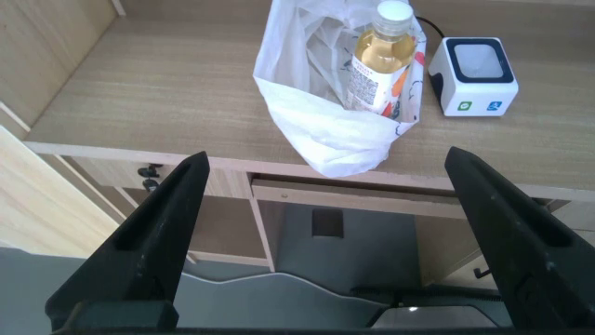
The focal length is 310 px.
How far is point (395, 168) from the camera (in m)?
0.426
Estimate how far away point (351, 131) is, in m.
0.375
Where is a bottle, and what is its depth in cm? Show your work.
Position in the image: (385, 47)
Edges: (355, 50), (409, 63)
Size in the image = √((409 - 355)² + (63 - 50)²) = 56 px
True size ≈ 6.2 cm
Depth = focal length × true size / size in the image = 310 × 6.2 / 56 = 34.3 cm
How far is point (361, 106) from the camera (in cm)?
40.2
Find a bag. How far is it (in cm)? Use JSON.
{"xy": [341, 139], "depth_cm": 37.9}
